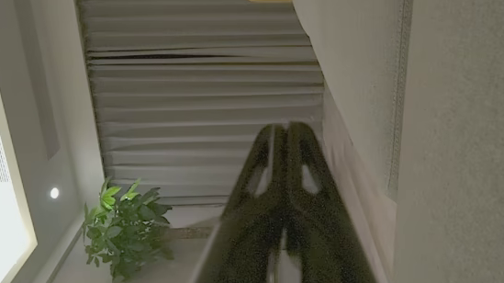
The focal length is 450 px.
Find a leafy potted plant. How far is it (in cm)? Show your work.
Position in the image: (128, 224)
Endpoints: (89, 261), (163, 204)
Size in pixels = sqrt((163 - 89)^2 + (261 - 204)^2) = 93 px
Actual size: about 67.1 cm
Distance = focal length * actual size / size in pixels = 450 * 67.1 / 93 = 324.7 cm
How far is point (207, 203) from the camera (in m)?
4.252
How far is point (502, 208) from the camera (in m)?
0.231
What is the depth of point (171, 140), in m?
4.052
